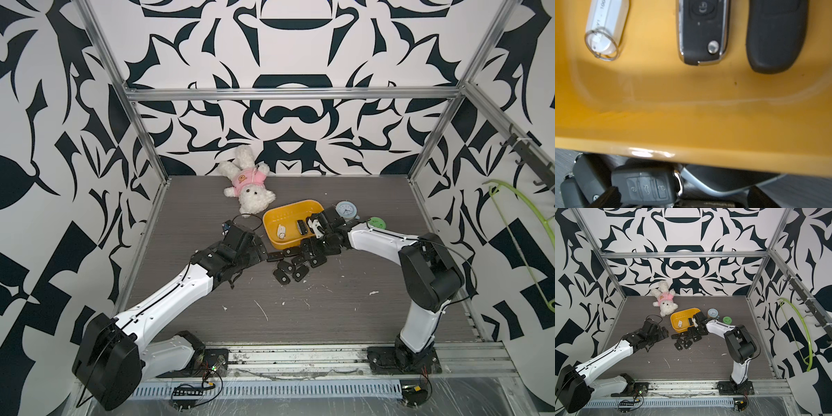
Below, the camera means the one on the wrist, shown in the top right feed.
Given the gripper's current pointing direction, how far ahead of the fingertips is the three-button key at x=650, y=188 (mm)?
About 14 mm, forward only.

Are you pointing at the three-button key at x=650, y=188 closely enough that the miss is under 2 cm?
No

